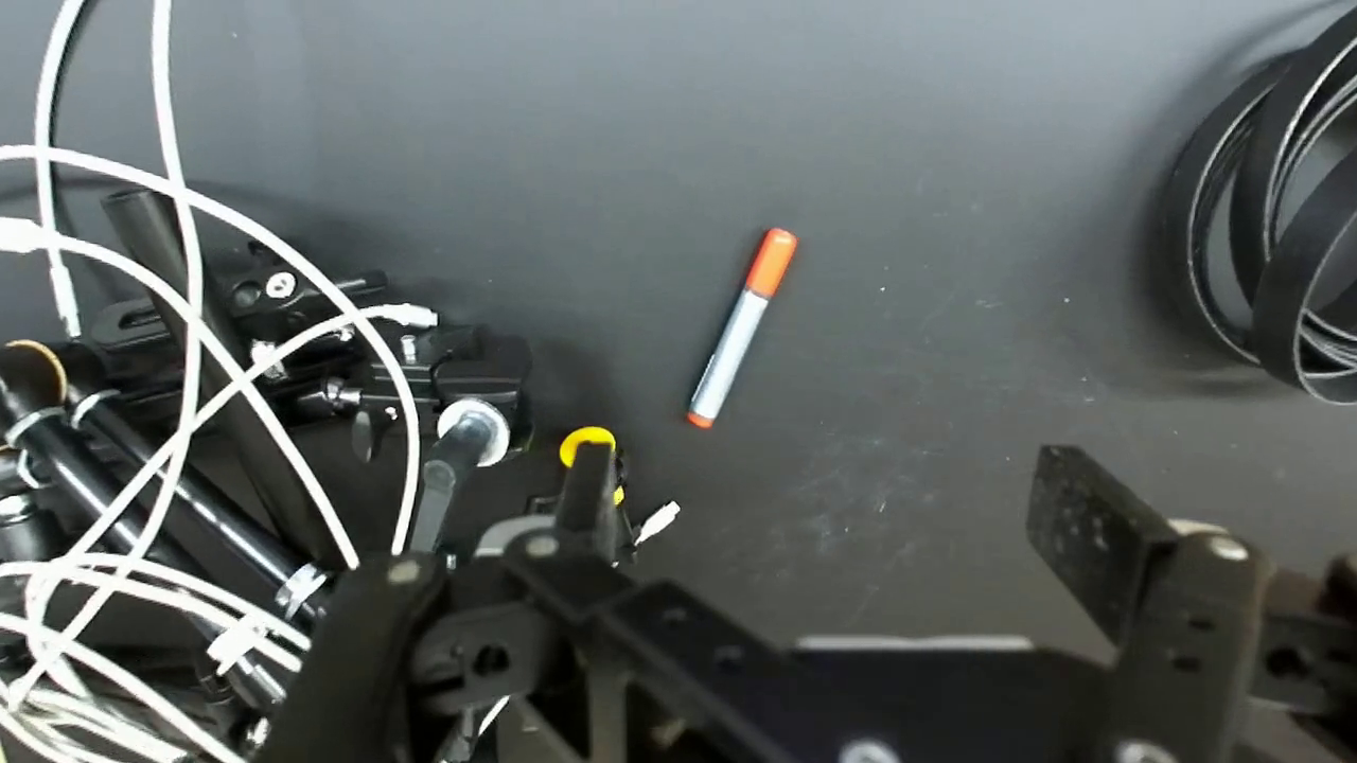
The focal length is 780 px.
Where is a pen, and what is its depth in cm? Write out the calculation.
Location: (740, 334)
Opposite edges: (697, 427), (785, 230)
Size in pixels = sqrt((785 - 697)^2 + (427 - 230)^2) = 216 px
Real size: about 13.5 cm
Depth = focal length * real size / size in pixels = 780 * 13.5 / 216 = 48.8 cm
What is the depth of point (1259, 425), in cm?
54.7
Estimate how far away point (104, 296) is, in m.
0.440
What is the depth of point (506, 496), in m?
0.517
